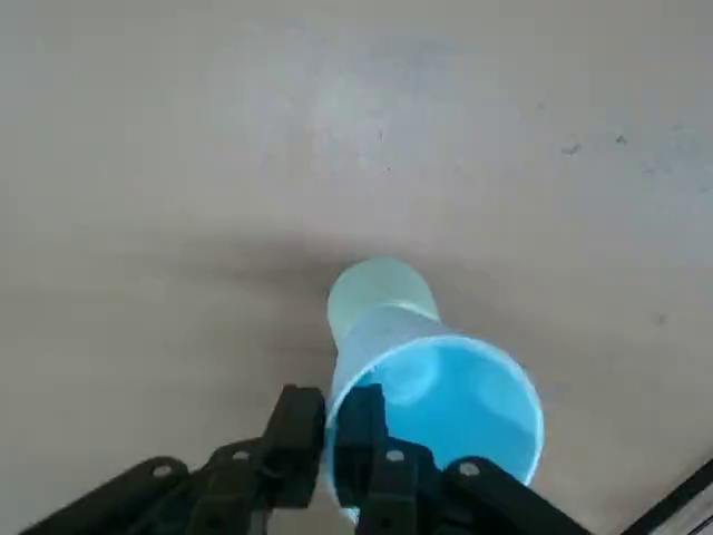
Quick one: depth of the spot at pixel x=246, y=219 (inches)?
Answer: 11.4
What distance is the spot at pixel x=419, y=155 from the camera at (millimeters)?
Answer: 288
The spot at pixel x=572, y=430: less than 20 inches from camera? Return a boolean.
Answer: True
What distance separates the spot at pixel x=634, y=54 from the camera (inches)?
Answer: 11.1
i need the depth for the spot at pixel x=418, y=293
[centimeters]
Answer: 28.5
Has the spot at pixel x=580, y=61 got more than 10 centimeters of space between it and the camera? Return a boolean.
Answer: True
